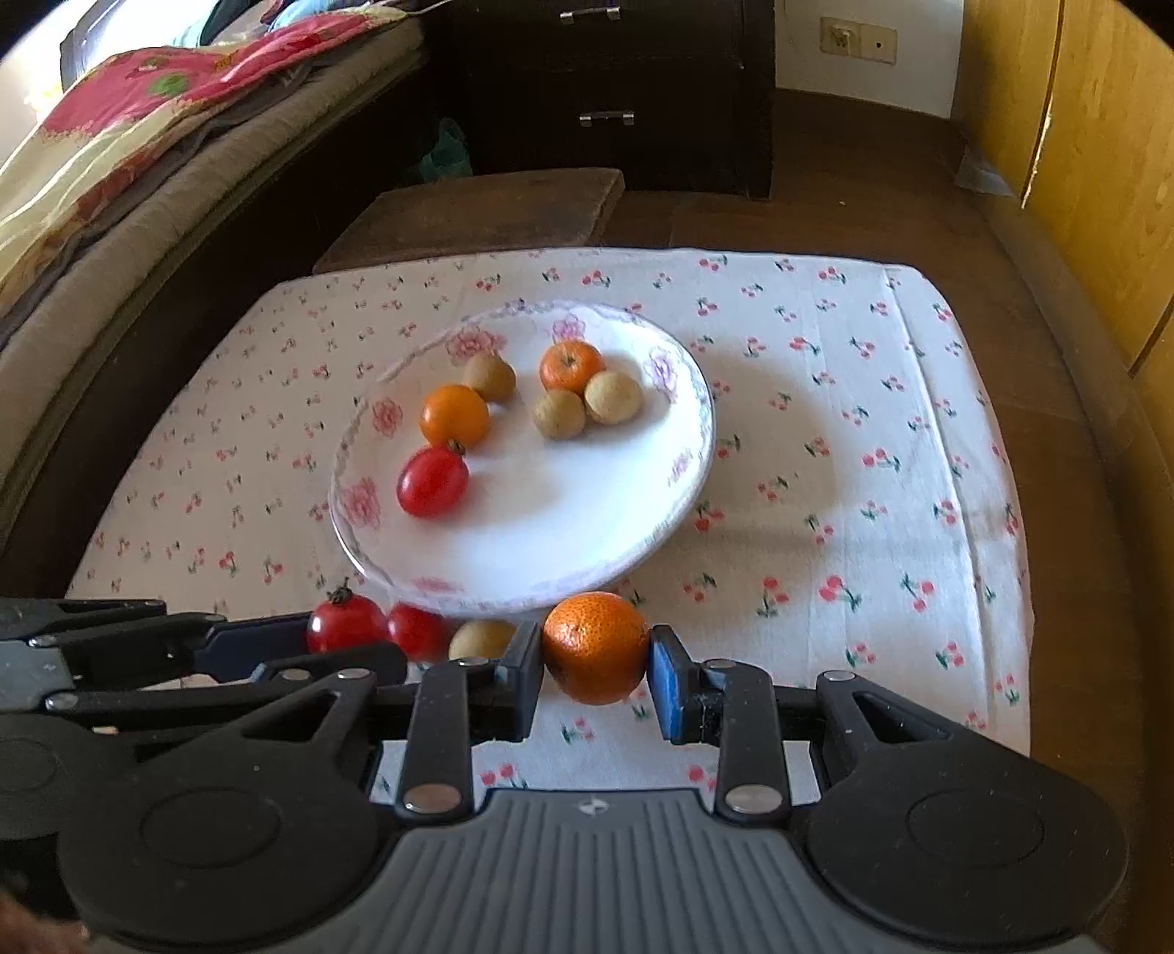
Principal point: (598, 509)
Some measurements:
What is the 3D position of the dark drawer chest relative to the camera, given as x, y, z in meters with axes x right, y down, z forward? [0.109, -0.684, 0.696]
